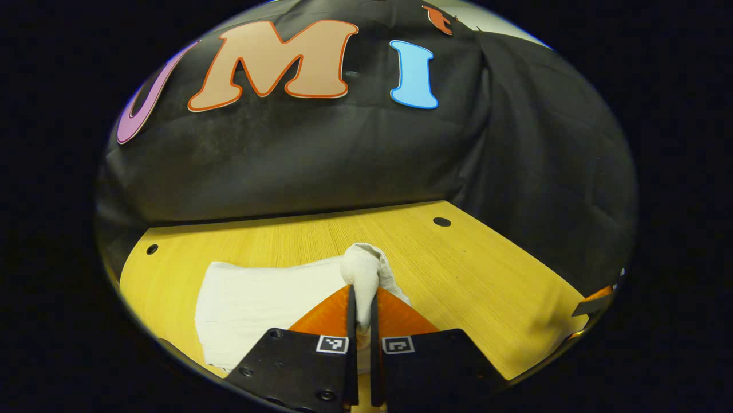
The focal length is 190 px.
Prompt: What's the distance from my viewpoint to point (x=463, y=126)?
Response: 0.504 m or so.

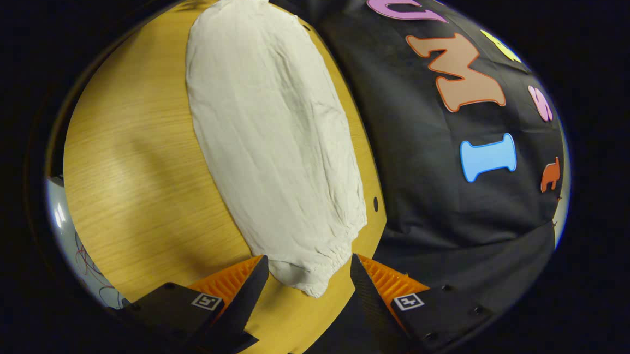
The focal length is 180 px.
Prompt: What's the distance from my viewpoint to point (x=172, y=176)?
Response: 0.099 m or so.

